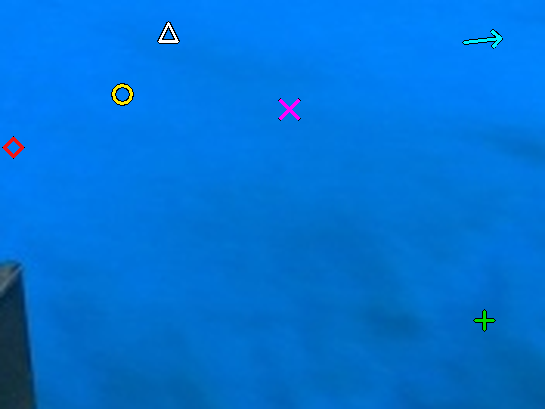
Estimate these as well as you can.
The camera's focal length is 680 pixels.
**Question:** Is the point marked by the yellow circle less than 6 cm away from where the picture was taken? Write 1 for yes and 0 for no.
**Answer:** 0

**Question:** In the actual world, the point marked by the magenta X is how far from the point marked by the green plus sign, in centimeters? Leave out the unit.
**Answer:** 5.3

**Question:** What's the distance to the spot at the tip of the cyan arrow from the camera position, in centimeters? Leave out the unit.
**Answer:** 14.8

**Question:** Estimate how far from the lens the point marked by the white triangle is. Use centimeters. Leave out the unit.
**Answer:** 14.2

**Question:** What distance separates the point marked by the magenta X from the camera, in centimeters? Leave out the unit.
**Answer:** 13.0

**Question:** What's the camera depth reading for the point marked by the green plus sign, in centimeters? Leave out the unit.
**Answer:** 10.3

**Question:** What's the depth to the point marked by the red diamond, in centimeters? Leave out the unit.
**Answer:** 12.0

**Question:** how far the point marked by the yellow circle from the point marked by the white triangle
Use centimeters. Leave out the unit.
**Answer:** 2.0

